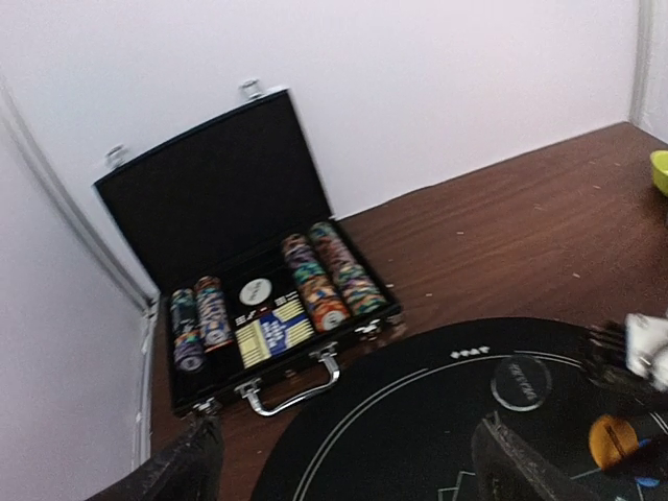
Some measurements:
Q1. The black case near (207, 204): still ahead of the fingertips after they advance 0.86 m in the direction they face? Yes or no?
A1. No.

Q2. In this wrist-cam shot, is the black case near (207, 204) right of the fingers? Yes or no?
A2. No.

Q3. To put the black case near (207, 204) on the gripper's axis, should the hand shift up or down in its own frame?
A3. Down.

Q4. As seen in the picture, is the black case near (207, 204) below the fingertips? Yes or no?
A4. No.

